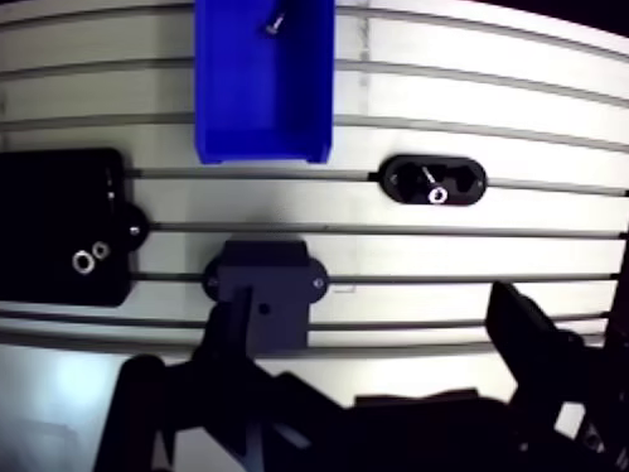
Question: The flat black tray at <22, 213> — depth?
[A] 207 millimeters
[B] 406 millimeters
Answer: [B]

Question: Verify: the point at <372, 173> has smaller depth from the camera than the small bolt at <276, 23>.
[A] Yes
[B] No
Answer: [B]

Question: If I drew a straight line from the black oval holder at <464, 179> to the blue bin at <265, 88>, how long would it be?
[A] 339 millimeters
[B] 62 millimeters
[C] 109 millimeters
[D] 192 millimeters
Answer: [D]

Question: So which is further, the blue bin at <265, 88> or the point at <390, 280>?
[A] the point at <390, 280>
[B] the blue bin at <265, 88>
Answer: [A]

